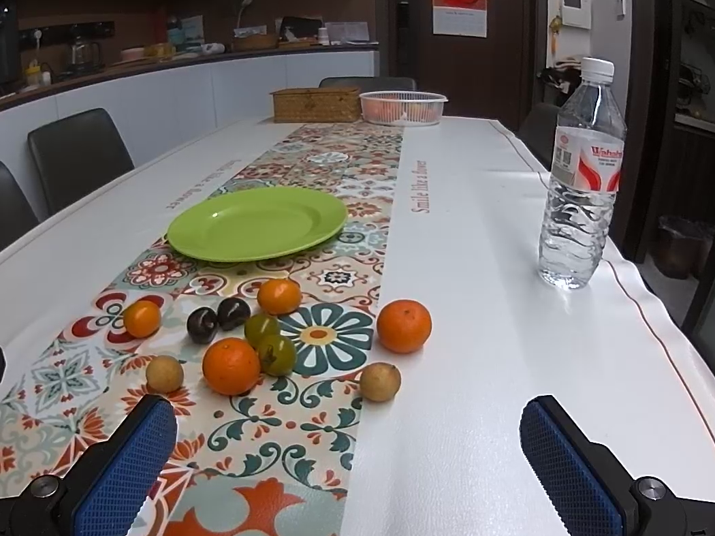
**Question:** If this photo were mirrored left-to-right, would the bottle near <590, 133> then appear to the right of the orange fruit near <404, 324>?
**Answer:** No

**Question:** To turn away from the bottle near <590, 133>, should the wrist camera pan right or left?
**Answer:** Left

